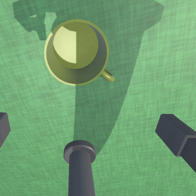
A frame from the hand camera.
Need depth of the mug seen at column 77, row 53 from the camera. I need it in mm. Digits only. 260
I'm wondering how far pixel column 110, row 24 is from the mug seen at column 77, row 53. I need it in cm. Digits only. 7.3
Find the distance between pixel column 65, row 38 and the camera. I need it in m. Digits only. 0.243
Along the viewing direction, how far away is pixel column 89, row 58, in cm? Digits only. 26.8
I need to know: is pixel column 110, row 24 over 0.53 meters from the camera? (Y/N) N.
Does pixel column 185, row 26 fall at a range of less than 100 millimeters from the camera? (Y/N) N.
